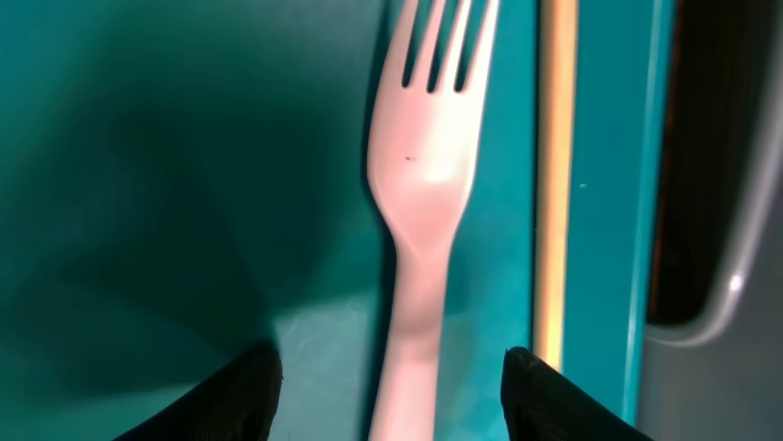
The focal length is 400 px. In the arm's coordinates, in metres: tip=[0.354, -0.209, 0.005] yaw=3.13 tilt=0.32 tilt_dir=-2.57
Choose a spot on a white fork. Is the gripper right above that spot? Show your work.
White fork: pixel (425, 126)
Going straight down, the gripper lands at: (381, 346)
Error right in the image ~ 0.008 m
Error up in the image ~ 0.055 m
Image right, in the arm's axes = (cos(yaw), sin(yaw)) = (cos(3.13), sin(3.13)) = (-1.000, 0.012)
Image up, in the arm's axes = (-sin(yaw), cos(yaw)) = (-0.012, -1.000)
Move = error right * image right + error up * image up = 0.008 * (-1.000, 0.012) + 0.055 * (-0.012, -1.000) = (-0.009, -0.055) m
Target = tip + move = (0.354, -0.209) + (-0.009, -0.055) = (0.345, -0.264) m
Length of the move = sqrt((-0.009)**2 + (-0.055)**2) = 0.056 m
Lined up (within 0.02 m)? 0.056 >= 0.02, so no
